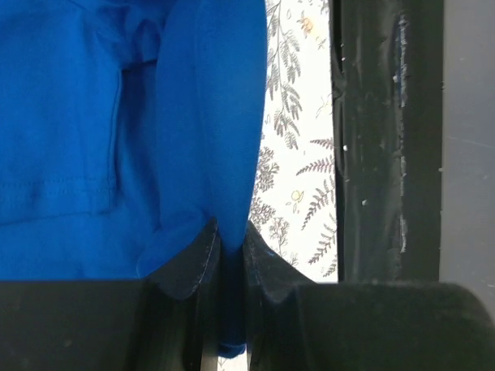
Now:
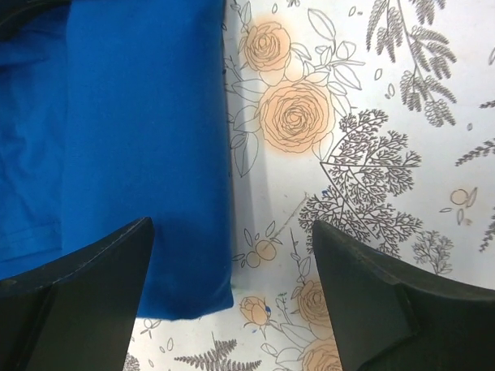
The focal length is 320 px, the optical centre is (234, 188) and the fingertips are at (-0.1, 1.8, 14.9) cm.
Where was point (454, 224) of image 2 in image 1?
[291, 212]
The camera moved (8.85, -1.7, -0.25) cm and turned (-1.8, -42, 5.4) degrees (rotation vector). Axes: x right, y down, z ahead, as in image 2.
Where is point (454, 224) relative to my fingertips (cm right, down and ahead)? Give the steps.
Same point in image 1: (291, 212)
Lens distortion: small
Corrected for the turn = (291, 212) rotated by (1.8, 42, -5.4) degrees = (648, 188)
Disparity in x = 648 - 454 = 194 px
Pixels from centre = 648 - 234 = 414 px
Depth = (focal length * move right - pixels from centre * move ahead) / disparity = (320 * 8.85 - 414 * (-0.25)) / 194 = (2832 - (-103.5)) / 194 = 2935.5 / 194 = 15.1 cm
Right of the camera ≈ 10.6 cm
Down from the camera ≈ 1.7 cm
From the fingertips = (right, down, depth) - fingertips = (10.6, 1.7, 15.1) - (-0.1, 1.8, 14.9) = (10.7, -0.1, 0.2) cm
Would closing now pinch that exact spot? no
